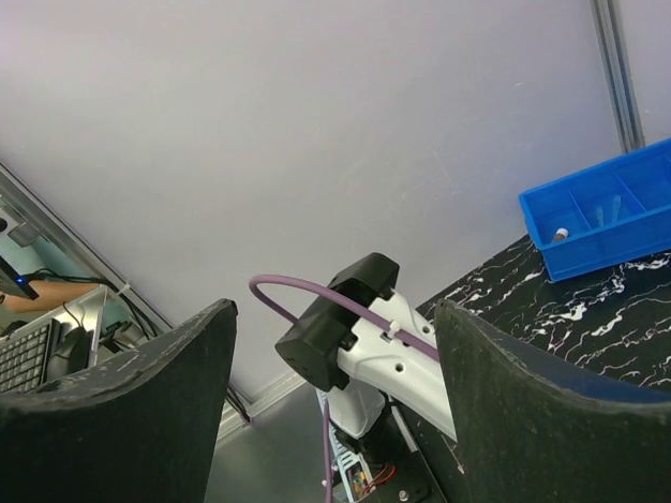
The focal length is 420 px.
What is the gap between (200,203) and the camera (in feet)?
2.451

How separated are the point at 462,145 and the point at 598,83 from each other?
12.17 inches

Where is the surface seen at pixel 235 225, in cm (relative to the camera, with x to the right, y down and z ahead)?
(-18.4, -4.7, 77.6)

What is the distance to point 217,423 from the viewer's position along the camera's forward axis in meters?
0.125

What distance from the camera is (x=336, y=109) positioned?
0.736 metres

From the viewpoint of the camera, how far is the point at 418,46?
725mm

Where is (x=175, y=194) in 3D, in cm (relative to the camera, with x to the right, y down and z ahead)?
(-27.8, -9.8, 73.1)

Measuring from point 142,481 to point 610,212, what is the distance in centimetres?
91.0

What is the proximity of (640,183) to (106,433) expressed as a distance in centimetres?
96.1

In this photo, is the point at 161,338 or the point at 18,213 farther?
the point at 18,213

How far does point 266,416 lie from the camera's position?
870 millimetres

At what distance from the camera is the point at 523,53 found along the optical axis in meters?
0.771

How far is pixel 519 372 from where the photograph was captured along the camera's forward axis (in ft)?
0.268

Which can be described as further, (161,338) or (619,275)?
(619,275)

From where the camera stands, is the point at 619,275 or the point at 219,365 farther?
the point at 619,275

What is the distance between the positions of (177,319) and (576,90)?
909mm

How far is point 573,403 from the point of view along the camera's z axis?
61 millimetres

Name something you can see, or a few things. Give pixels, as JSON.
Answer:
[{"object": "blue bin", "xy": [611, 216]}]
